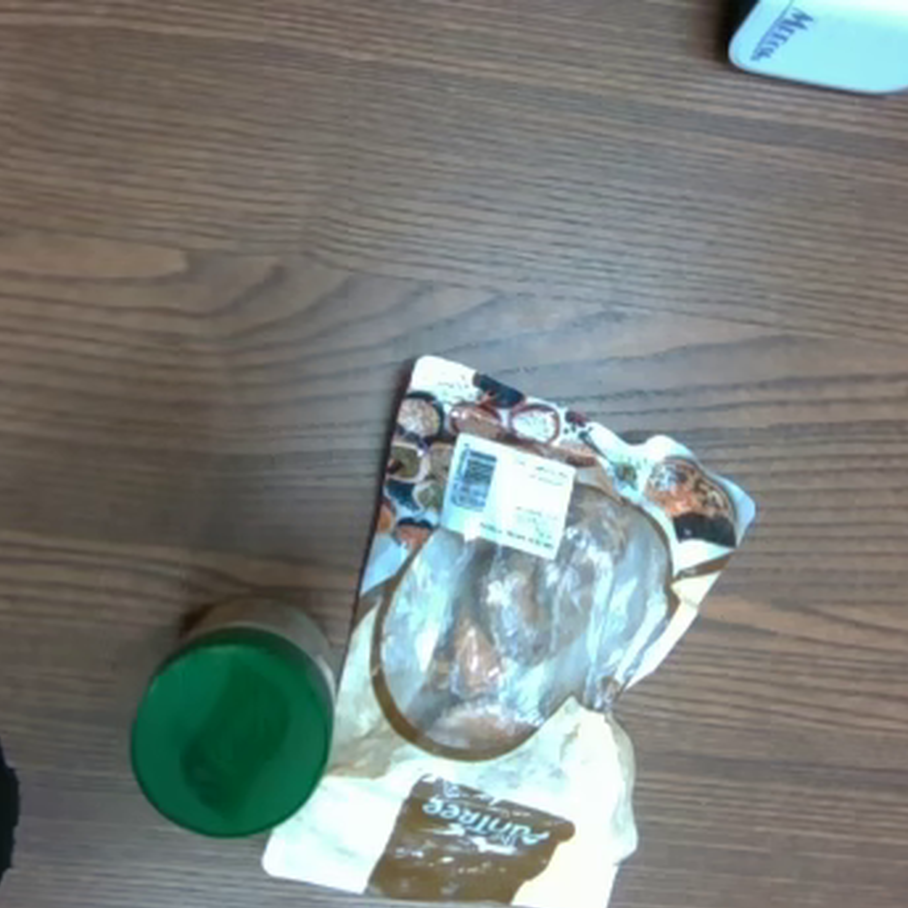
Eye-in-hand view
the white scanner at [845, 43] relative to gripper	16.5 cm to the right, 7.8 cm up and 31.6 cm forward.
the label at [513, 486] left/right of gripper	Right.
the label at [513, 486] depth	34.0 cm.
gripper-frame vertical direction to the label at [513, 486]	Down.
